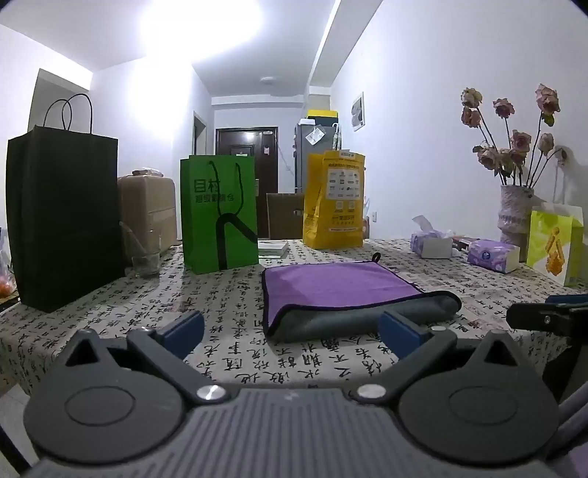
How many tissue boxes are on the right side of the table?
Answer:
There are two tissue boxes on the right side of the table.
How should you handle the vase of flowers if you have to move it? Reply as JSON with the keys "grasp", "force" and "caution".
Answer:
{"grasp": "around the body of the vase", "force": "gentle but secure", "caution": "keep it upright and avoid bumping the tall flower stems"}
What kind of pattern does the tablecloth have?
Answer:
It has dark, handwriting-like script printed all over a pale background.
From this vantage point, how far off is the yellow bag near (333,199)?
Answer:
82.1 centimeters
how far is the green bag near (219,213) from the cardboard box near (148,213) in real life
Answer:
19.5 centimeters
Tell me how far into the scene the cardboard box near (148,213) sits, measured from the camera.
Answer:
62.1 centimeters
